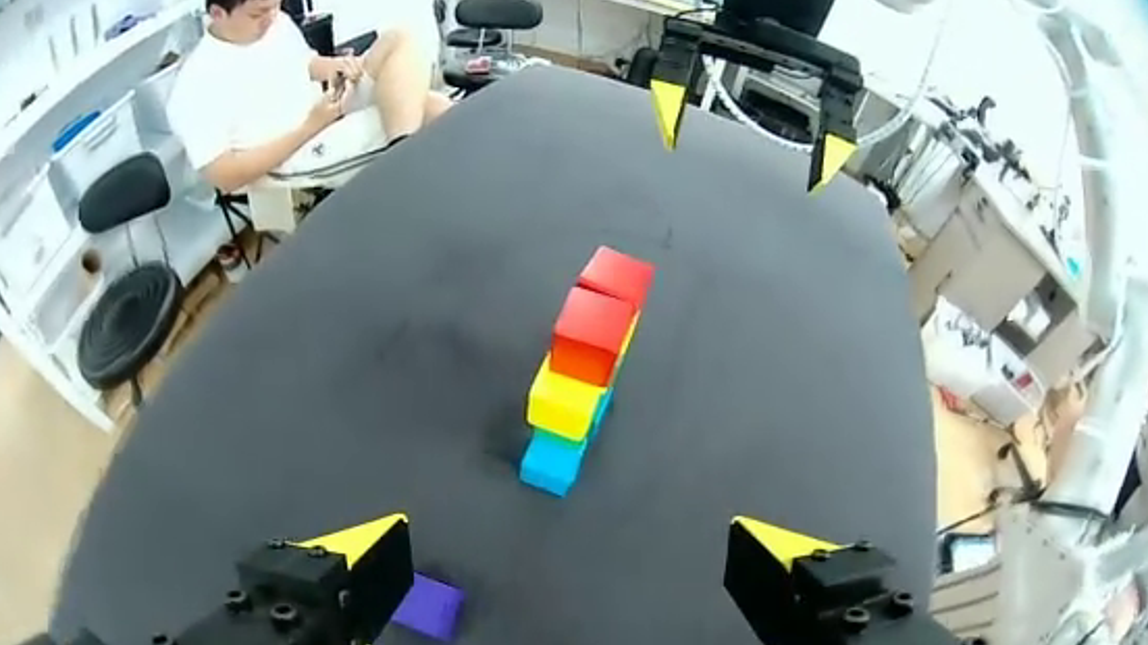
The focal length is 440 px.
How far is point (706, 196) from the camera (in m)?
0.476
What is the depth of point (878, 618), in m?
0.052
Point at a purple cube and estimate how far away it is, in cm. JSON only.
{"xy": [429, 608], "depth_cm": 19.4}
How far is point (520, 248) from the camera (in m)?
0.384
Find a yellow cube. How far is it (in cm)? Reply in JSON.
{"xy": [562, 404], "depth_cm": 20.3}
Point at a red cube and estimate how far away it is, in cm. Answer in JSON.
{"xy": [591, 327], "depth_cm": 19.4}
